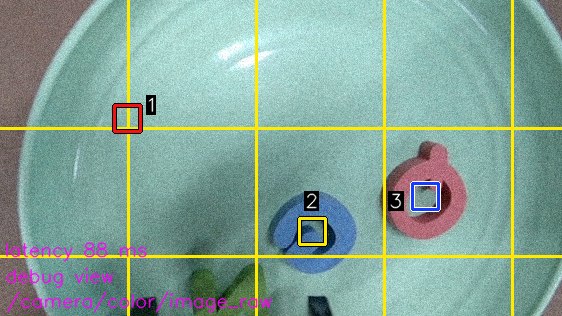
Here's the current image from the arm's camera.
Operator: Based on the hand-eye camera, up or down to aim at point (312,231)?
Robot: Move up in the image.
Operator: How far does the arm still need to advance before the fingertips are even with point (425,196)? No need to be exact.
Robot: About 1 cm.
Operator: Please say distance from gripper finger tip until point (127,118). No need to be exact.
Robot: It measures 9 cm.
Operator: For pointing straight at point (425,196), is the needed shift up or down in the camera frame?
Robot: Up, as the camera sees it.
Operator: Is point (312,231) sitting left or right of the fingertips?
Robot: Right, as far as I can tell.
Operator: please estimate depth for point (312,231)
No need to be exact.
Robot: 16 cm or so.
